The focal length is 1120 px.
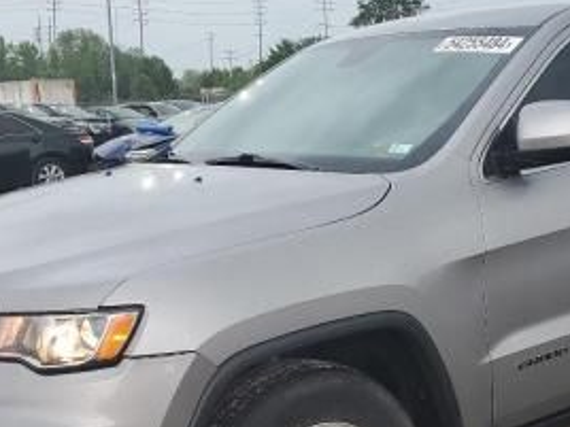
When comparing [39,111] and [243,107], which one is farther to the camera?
[39,111]

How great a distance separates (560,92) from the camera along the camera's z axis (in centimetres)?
370

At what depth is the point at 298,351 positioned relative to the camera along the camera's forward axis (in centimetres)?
296

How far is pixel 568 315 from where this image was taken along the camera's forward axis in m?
3.50

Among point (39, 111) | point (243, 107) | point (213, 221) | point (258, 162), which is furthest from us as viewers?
point (39, 111)

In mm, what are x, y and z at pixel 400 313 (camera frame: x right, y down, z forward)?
(319, 275, 3057)

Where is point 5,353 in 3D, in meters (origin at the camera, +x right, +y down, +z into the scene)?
(-0.67, 0.34, 2.73)

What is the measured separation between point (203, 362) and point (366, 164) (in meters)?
0.99

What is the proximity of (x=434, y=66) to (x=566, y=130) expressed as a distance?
690 millimetres

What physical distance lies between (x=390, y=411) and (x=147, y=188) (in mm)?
1088

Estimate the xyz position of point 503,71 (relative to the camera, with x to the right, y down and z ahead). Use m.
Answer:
(0.70, -0.46, 3.59)

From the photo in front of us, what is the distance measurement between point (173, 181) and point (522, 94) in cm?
114

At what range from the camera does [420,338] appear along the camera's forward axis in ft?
10.2

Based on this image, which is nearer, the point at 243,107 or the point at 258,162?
the point at 258,162

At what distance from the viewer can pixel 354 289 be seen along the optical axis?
9.78 ft

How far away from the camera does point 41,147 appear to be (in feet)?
58.0

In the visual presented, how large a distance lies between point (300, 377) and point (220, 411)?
0.24m

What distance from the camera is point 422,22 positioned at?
4271 mm

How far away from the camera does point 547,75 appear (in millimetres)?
3666

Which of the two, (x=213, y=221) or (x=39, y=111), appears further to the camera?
(x=39, y=111)

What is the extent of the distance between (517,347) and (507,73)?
2.91 feet

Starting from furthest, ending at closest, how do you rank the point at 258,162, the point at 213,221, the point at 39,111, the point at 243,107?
the point at 39,111, the point at 243,107, the point at 258,162, the point at 213,221

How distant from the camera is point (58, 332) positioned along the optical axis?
2.69 meters
